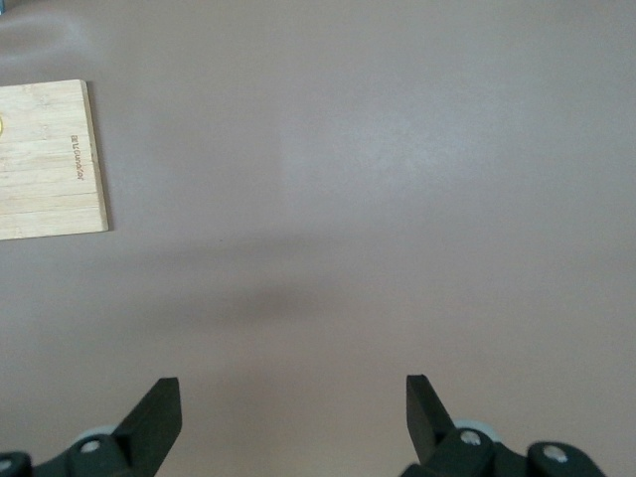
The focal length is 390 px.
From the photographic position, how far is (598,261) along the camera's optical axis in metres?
0.601

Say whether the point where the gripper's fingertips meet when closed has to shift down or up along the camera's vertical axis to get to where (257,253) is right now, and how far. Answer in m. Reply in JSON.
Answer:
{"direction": "up", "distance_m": 0.037}

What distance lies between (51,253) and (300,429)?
1.708ft

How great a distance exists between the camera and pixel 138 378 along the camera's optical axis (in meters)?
0.667

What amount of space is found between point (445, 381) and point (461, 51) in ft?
1.713

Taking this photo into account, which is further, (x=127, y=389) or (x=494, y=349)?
(x=127, y=389)

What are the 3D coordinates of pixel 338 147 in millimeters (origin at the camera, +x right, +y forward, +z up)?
(28, 597, 144)

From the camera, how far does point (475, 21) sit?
56.2 cm

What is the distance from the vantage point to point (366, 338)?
25.07 inches

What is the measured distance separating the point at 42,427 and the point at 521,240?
89.0 centimetres

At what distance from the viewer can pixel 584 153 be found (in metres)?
0.580

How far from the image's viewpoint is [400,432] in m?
0.656

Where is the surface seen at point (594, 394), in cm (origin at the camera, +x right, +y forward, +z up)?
(45.4, 62.9, -25.5)

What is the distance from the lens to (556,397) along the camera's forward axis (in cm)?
63.4

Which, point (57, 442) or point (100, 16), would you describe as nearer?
point (100, 16)

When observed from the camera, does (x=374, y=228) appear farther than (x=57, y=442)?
No

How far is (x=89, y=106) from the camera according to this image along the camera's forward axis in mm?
604

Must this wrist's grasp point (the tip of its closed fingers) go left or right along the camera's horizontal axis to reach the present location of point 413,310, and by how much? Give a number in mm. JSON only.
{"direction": "right", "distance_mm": 163}

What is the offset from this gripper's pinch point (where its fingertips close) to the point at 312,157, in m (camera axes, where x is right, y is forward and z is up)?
(-0.001, 0.438, 0.189)

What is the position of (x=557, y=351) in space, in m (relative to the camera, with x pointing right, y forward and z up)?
(0.389, 0.623, -0.182)

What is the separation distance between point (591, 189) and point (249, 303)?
1.862 ft

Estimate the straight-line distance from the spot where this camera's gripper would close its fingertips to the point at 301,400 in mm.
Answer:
539

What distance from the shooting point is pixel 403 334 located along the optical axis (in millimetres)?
632

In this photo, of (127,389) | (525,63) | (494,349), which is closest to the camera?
(525,63)

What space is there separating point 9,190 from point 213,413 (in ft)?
1.636

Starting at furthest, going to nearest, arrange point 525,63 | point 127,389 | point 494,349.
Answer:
point 127,389
point 494,349
point 525,63

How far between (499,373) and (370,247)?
0.301 meters
